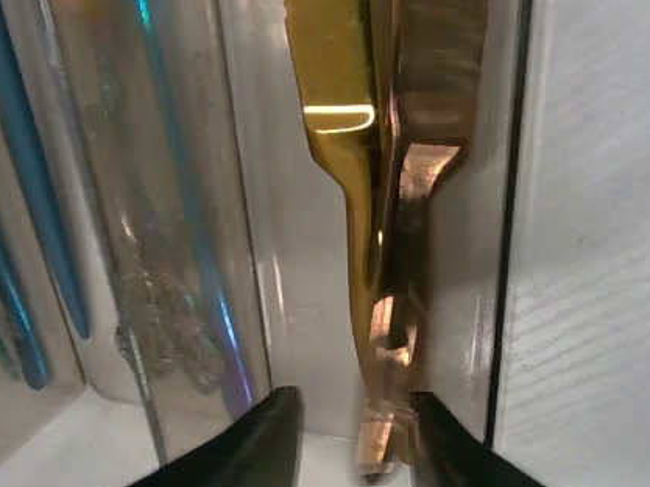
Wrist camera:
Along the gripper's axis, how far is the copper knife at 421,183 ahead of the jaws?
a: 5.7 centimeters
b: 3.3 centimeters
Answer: b
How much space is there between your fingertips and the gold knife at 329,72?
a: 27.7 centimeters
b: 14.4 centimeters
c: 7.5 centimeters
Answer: c
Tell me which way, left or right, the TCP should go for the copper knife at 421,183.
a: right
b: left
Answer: a
